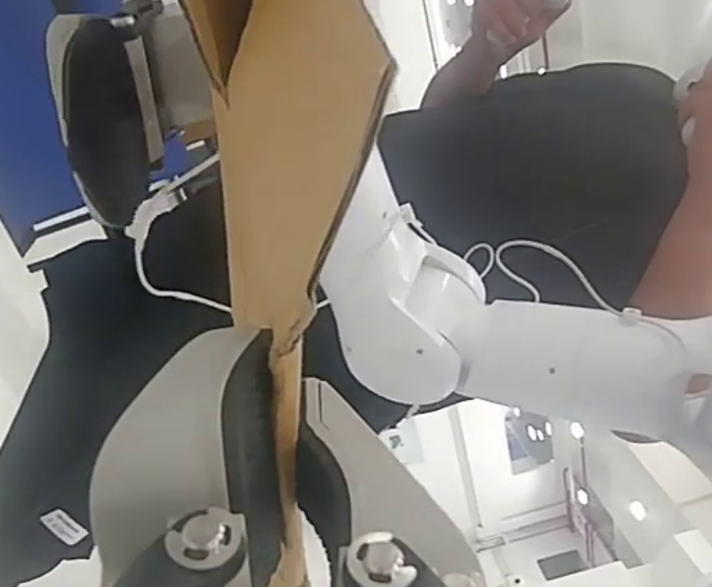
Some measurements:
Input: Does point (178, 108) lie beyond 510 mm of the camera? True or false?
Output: false
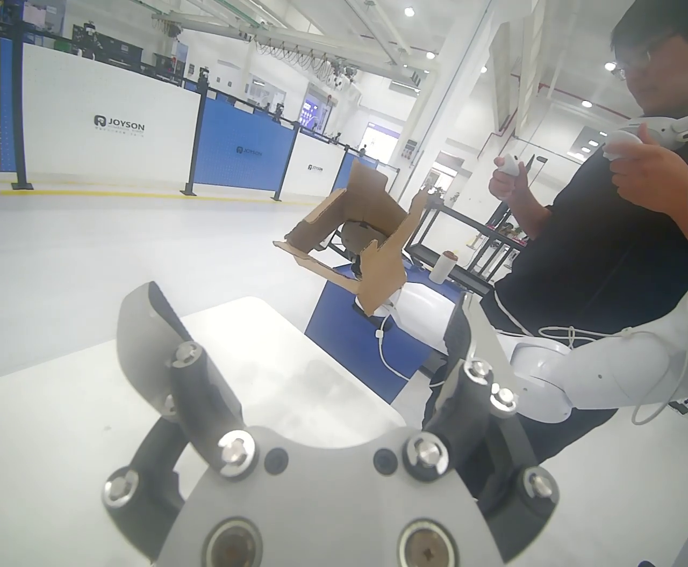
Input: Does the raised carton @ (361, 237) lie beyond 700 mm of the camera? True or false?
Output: false
